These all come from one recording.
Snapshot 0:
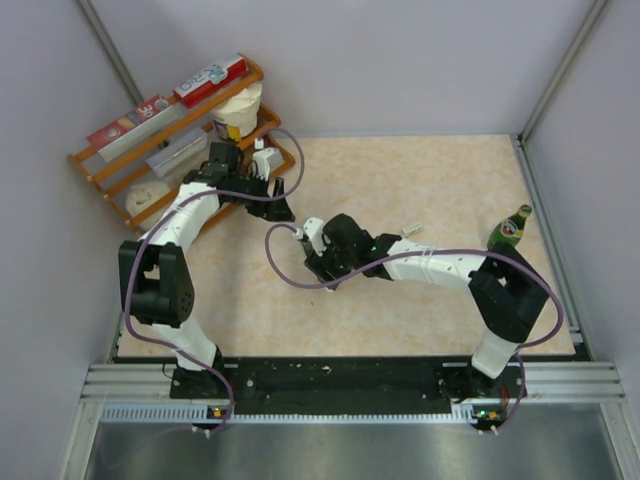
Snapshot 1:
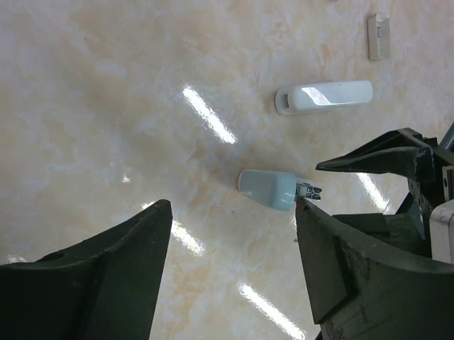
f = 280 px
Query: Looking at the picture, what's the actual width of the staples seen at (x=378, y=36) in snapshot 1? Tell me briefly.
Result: About 32 mm across.
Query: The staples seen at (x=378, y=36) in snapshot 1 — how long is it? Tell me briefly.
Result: Roughly 61 mm.
